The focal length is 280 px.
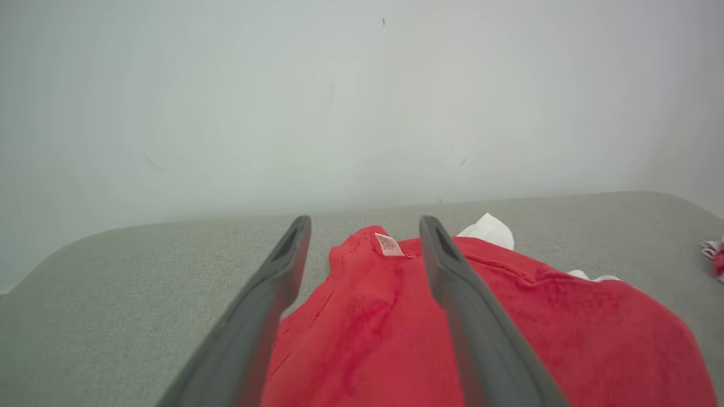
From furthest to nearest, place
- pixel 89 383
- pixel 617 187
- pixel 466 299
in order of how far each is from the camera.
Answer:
pixel 617 187, pixel 89 383, pixel 466 299

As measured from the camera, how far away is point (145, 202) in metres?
0.516

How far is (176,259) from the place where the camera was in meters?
0.322

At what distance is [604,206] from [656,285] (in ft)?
0.682

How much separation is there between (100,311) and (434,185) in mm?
547

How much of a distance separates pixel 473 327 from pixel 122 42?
1.804 ft

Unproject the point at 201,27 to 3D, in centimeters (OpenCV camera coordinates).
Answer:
(-22.9, -24.3, 38.9)

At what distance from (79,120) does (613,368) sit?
2.306ft

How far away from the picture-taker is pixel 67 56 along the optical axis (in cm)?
37.8

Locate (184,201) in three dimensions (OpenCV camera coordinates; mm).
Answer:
(-338, 10, 527)

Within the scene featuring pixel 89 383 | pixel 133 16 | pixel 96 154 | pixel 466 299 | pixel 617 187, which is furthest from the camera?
pixel 617 187

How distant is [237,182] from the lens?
1.719 ft

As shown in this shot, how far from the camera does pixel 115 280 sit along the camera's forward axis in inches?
11.50

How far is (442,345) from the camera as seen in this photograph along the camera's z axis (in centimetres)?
21.5

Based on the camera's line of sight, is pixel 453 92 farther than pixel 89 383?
Yes

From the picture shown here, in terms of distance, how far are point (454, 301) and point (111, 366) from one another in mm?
284

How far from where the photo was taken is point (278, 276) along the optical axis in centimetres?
7.9

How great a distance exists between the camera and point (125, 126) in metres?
0.442

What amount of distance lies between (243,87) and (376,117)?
8.90 inches

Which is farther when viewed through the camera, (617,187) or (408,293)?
(617,187)

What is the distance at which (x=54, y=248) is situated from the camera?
0.533m

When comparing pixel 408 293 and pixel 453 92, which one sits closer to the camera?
pixel 408 293

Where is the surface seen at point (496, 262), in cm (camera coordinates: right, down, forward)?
(12.0, 5.8, 24.4)
